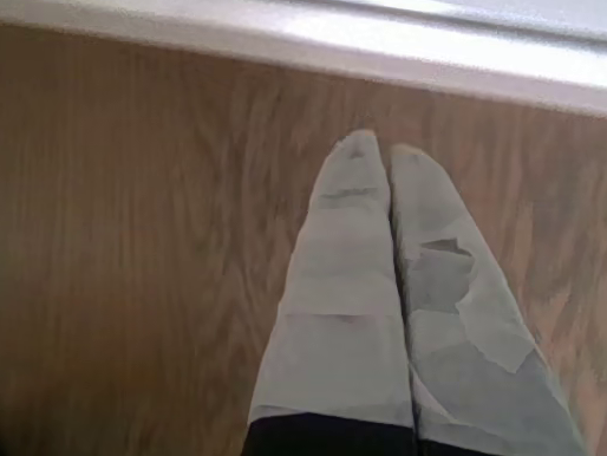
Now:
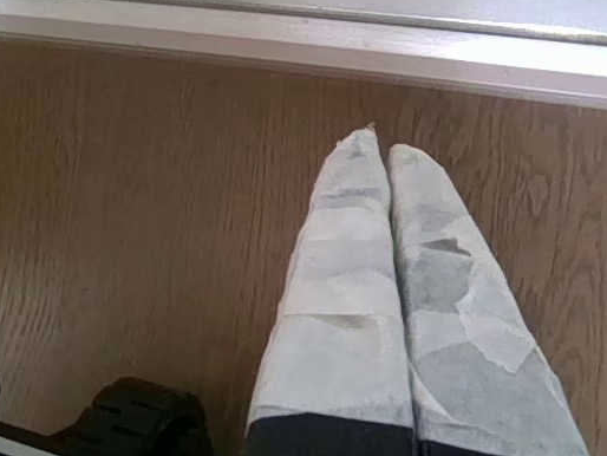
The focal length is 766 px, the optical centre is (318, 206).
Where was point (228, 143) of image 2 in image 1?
[17, 121]
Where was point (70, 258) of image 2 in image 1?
out of view
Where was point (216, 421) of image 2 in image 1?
out of view
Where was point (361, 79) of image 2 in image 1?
[184, 46]
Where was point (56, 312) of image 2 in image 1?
out of view
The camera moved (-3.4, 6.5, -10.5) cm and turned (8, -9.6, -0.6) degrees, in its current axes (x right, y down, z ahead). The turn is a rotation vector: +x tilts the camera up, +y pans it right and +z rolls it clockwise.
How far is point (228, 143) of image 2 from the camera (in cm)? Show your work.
In image 1: (17, 121)
Lens distortion: small
Without the rotation = (17, 121) rotated by (-8, 9.6, 0.6) degrees = (159, 228)
Parallax in y = 228 − 143 = 85 px
Pixels from centre = 228 − 206 = 22 px
Depth = (focal length × move down − pixels from centre × move ahead) / parallax = (766 × 6.5 − 22 × (-10.5)) / 85 = (4979 − (-231)) / 85 = 5210 / 85 = 61.3 cm
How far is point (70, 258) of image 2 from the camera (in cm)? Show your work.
In image 1: out of view, so can't triangulate
Depth by eye ≈ 65.1 cm
